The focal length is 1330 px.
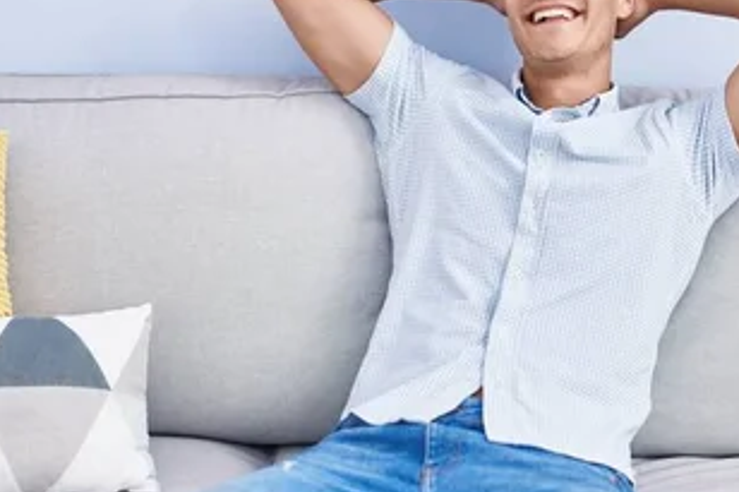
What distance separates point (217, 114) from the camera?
6.36ft

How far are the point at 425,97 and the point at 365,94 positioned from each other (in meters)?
0.09

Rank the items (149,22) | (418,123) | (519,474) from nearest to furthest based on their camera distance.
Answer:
(519,474)
(418,123)
(149,22)

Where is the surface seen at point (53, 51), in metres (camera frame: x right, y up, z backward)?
(-0.52, 0.32, -2.23)

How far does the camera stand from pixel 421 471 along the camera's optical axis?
1582mm

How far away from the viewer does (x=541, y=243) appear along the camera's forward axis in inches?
68.5

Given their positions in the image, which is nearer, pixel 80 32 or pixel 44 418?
pixel 44 418

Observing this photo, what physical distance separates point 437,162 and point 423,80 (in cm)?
13

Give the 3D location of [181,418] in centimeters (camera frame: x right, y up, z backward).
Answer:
(-27, -25, -193)

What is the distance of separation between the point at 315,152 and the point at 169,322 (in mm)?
319

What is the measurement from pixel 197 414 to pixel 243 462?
0.34ft

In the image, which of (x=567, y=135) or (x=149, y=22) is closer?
(x=567, y=135)

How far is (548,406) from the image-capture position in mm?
1646

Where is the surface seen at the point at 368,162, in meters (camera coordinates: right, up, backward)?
(0.00, 0.12, -1.90)

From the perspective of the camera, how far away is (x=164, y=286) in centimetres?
190

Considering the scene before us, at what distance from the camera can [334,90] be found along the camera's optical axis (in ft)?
6.41

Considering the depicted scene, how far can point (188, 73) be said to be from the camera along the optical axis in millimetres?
2158

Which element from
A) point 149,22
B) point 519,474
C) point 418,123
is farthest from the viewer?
point 149,22

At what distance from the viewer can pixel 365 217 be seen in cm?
189

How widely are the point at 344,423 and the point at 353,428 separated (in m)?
0.04

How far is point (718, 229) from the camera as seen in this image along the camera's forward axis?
1.81 m

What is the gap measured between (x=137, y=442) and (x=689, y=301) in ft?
2.51
